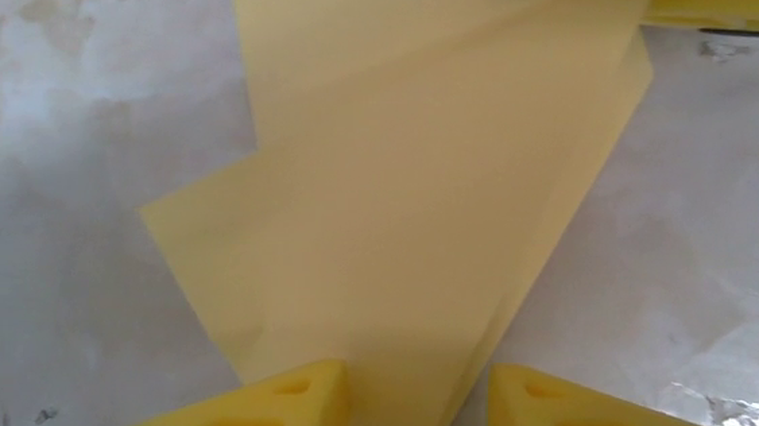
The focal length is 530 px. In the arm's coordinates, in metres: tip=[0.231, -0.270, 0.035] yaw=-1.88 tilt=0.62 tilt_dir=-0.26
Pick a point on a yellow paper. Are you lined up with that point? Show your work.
Yellow paper: at (367, 243)
Going straight down, the gripper lands at: (421, 368)
Gap right in the image ~ -0.013 m
Gap up in the image ~ 0.026 m
Image right, in the arm's axes = (cos(yaw), sin(yaw)) = (cos(-1.88), sin(-1.88)) = (-0.304, -0.953)
Image up, in the arm's axes = (-sin(yaw), cos(yaw)) = (0.953, -0.304)
Move = gap right * image right + gap up * image up = -0.013 * (-0.304, -0.953) + 0.026 * (0.953, -0.304) = (0.029, 0.004) m
New position = tip + move = (0.231, -0.270) + (0.029, 0.004) = (0.260, -0.266) m
Length of the move = sqrt(0.029**2 + 0.004**2) = 0.029 m
Lined up (within 0.02 m)? 0.029 >= 0.02, so no
